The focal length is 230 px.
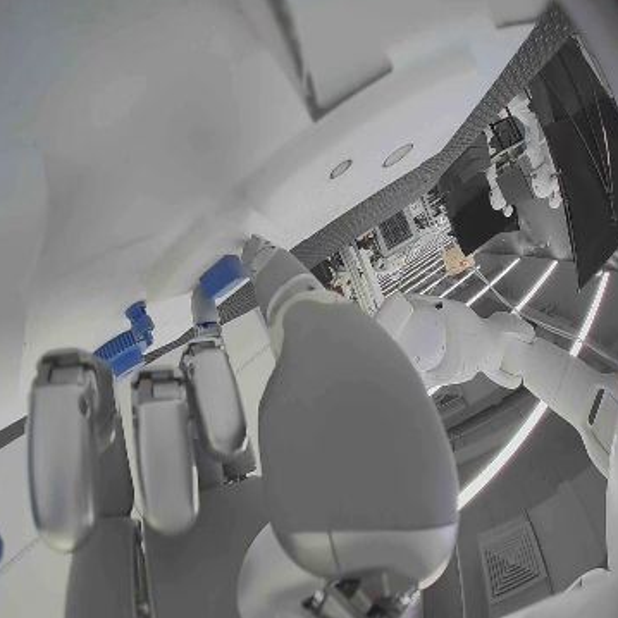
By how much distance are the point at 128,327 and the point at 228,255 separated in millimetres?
89

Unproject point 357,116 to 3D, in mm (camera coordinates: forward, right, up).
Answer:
(81, 21, 60)

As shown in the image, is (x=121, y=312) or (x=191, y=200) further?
(x=121, y=312)

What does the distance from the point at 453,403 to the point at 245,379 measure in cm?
302.2

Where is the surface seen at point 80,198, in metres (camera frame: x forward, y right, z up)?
(0.038, -0.056, 0.025)

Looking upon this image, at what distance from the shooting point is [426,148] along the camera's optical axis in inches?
6.58

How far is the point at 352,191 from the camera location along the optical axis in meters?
0.169

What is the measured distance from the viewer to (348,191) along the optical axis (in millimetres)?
165

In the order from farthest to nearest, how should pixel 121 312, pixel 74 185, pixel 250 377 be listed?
1. pixel 250 377
2. pixel 121 312
3. pixel 74 185

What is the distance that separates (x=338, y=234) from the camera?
15.90 inches

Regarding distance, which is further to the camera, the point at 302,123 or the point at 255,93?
the point at 302,123

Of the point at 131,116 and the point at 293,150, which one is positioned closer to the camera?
the point at 131,116

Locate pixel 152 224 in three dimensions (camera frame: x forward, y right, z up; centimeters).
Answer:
(7.1, -5.6, 2.7)

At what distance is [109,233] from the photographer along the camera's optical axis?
0.056 metres

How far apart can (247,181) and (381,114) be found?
59 millimetres

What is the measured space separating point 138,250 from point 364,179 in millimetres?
142

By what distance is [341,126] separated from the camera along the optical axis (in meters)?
0.084

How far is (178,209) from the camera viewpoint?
76mm

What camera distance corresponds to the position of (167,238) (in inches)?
3.39

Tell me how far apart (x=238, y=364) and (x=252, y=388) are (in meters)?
0.135

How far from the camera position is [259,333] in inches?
52.93

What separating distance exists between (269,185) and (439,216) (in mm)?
4044

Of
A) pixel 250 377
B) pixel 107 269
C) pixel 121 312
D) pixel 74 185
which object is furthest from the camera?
pixel 250 377
